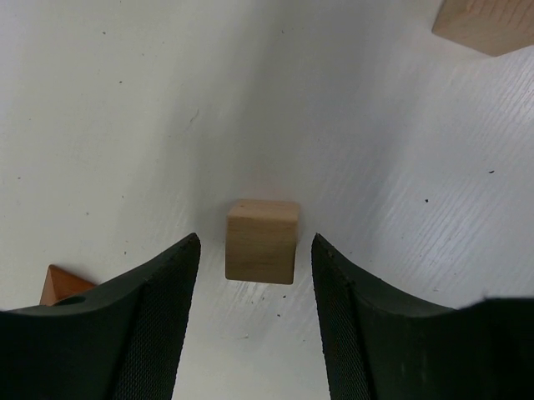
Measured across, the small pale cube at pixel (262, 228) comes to 1.1 inches.
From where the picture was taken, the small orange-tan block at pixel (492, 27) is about 4.4 inches away.
